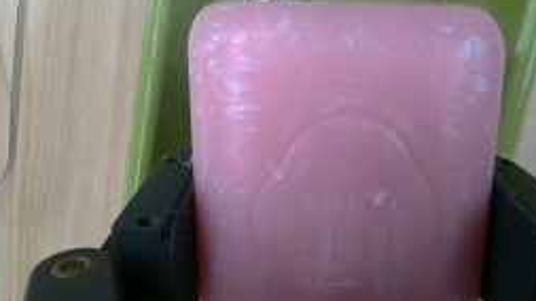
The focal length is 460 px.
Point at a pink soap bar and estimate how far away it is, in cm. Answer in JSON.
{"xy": [346, 90], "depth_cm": 6.3}
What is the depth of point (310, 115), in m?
0.063
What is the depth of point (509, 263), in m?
0.069
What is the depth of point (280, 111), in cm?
6.3
